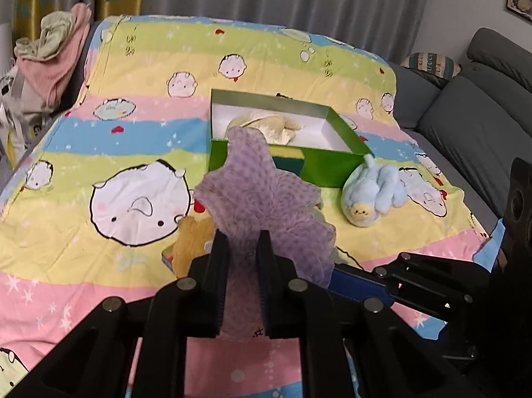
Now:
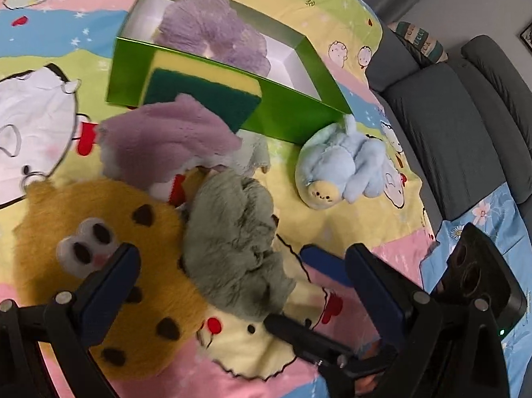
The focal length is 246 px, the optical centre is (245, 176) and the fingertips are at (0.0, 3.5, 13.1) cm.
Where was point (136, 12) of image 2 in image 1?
[212, 120]
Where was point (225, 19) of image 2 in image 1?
[270, 112]
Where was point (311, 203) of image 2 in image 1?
[356, 222]
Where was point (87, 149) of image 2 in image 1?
[201, 209]
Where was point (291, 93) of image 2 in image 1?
[330, 153]
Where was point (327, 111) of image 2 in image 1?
[356, 157]
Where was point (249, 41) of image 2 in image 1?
[290, 124]
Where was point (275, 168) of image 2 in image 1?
[328, 206]
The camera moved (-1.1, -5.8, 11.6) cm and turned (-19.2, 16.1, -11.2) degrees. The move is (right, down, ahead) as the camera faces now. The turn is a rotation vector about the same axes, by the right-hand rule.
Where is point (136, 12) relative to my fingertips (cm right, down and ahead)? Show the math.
Same point in image 1: (212, 120)
Lens distortion: too large to triangulate
Depth ≈ 20.2 cm
Right of the camera ≈ -11.8 cm
Down from the camera ≈ -17.6 cm
From the fingertips = (right, down, depth) - fingertips = (-11.8, -17.6, 20.2) - (0.0, 3.5, 13.1) = (-11.8, -21.1, 7.1) cm
Between the fingers? no
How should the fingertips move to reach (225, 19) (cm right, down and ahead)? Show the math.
Same point in image 1: (270, 112)
Lens distortion: too large to triangulate
Depth ≈ 21.0 cm
Right of the camera ≈ -2.0 cm
Down from the camera ≈ -15.7 cm
From the fingertips = (right, down, depth) - fingertips = (-2.0, -15.7, 21.0) - (0.0, 3.5, 13.1) = (-2.0, -19.2, 7.9) cm
Between the fingers? no
